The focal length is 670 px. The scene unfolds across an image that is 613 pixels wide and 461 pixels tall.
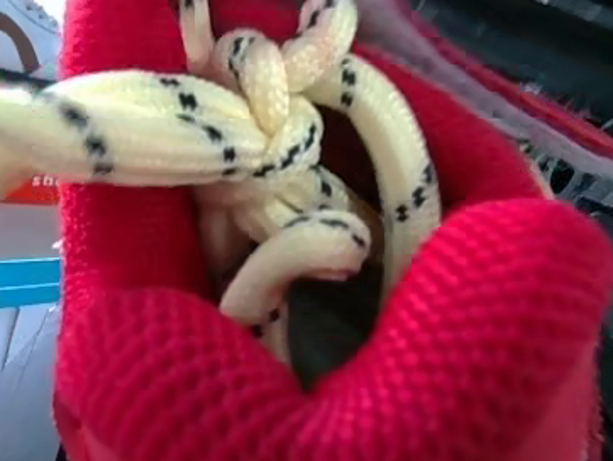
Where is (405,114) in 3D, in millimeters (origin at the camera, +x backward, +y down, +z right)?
(-62, -11, 9)

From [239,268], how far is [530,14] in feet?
0.146

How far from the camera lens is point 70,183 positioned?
0.193 ft

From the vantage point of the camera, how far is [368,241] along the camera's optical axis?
0.062 m

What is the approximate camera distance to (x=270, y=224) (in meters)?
0.060

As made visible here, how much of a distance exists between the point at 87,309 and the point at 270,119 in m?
0.023

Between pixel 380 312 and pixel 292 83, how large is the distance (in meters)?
0.023

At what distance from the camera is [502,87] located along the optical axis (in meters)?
0.071

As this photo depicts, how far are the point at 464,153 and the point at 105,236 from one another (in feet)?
0.109

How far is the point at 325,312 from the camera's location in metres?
0.063

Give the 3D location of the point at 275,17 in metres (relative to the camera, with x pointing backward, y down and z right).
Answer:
(-0.064, -0.020, -0.003)

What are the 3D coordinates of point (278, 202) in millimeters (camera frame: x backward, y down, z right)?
(-60, -2, -3)

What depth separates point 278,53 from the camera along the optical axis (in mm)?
62

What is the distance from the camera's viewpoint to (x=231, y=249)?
6.2cm

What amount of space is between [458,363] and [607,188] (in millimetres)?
41

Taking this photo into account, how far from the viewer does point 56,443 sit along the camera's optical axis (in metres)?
0.061

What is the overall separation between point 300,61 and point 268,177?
0.011m

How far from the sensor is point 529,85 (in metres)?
0.080
